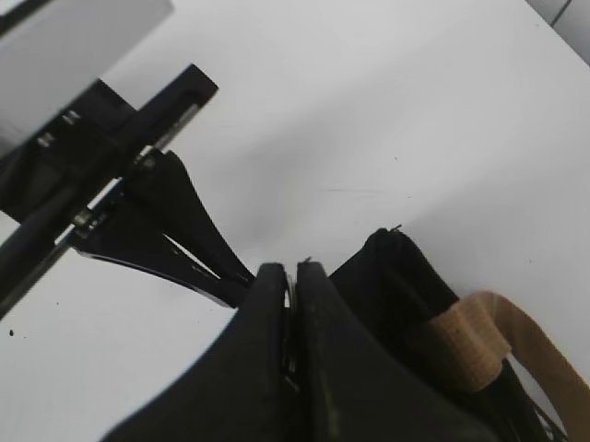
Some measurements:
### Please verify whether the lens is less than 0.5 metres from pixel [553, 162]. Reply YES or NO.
YES

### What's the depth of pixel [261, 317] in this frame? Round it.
9 centimetres

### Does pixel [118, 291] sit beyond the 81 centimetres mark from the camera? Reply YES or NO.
NO

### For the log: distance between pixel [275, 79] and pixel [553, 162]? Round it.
22 centimetres

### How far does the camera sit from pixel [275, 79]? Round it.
37 centimetres

